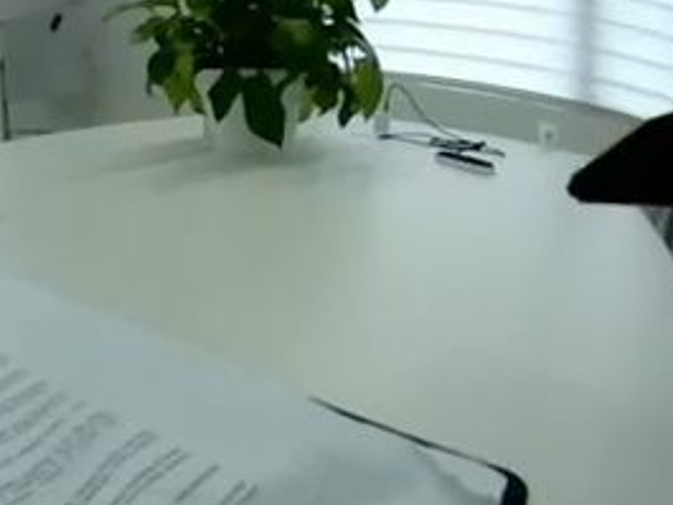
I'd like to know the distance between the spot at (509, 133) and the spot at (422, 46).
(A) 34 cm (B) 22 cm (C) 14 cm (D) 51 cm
D
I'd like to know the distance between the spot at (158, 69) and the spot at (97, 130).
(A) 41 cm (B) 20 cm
A
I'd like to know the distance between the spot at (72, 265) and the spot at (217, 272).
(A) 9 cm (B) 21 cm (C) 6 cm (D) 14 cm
A
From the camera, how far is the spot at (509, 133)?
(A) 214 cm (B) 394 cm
A
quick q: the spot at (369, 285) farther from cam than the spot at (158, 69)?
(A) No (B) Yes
A
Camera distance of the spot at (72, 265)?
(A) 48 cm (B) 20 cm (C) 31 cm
C
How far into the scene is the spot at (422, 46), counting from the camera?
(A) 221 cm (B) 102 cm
A
